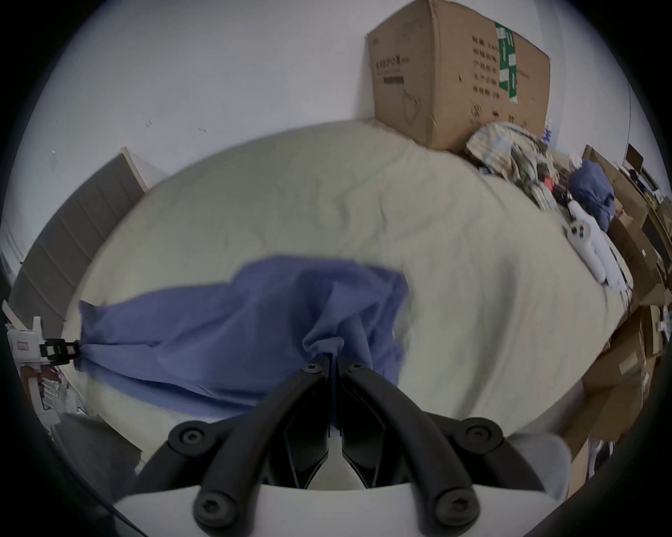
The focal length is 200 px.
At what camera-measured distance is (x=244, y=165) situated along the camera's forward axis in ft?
1.73

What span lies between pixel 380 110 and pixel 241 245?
0.92 meters

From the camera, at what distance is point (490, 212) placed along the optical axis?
0.26 metres

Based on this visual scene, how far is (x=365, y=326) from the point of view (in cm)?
16.2

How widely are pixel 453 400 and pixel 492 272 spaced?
0.505 ft

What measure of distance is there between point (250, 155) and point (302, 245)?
1.919 ft

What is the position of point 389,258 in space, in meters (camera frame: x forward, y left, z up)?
(0.221, -0.061, 0.012)

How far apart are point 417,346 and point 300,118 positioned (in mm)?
1108

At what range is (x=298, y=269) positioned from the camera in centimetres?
21.4

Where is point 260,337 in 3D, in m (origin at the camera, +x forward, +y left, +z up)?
(0.176, 0.073, -0.066)

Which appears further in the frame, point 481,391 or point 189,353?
point 189,353

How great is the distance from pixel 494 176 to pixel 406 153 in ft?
0.75

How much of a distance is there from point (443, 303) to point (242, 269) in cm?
23.5

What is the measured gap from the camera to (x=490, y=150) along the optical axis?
334 mm

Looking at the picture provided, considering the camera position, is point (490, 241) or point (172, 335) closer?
point (172, 335)

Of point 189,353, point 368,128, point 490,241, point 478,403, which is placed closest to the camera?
point 478,403

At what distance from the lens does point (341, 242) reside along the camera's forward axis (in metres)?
0.25

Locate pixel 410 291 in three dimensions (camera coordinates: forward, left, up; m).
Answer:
(0.192, -0.075, -0.023)

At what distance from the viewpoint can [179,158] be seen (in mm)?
826

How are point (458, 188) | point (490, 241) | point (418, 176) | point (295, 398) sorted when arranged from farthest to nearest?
1. point (418, 176)
2. point (458, 188)
3. point (490, 241)
4. point (295, 398)

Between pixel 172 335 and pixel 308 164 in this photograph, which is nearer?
pixel 172 335

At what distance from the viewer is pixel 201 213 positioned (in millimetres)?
361

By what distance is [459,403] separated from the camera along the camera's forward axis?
118 millimetres
